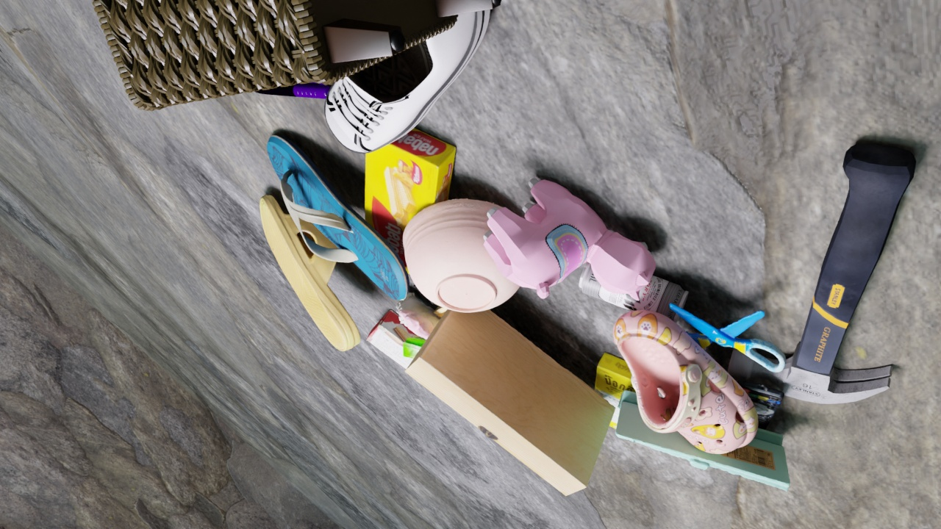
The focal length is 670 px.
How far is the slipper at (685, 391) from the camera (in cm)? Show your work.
Edge pixels: (617, 319), (747, 445)
Actual span across the line of sight ~ 18.4 cm
Span in pixels = sqrt((747 - 617)**2 + (445 - 319)**2) = 181 px
Depth = focal length * actual span / span in pixels = 670 * 18.4 / 181 = 68.1 cm
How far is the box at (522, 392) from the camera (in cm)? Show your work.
Edge pixels: (433, 331), (597, 457)
Actual span across the line of sight ~ 27.0 cm
Span in pixels = sqrt((597 - 433)**2 + (457 - 331)**2) = 207 px
Depth = focal length * actual span / span in pixels = 670 * 27.0 / 207 = 87.4 cm
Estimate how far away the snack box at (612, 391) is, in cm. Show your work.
Edge pixels: (604, 353), (615, 427)
Actual span across the line of sight ~ 10.2 cm
Span in pixels = sqrt((615 - 604)**2 + (427 - 353)**2) = 75 px
Depth = focal length * actual span / span in pixels = 670 * 10.2 / 75 = 91.1 cm
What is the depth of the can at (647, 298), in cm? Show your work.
Edge pixels: (579, 280), (685, 302)
Actual span across the line of sight ~ 11.5 cm
Span in pixels = sqrt((685 - 579)**2 + (302 - 280)**2) = 108 px
Depth = focal length * actual span / span in pixels = 670 * 11.5 / 108 = 71.3 cm
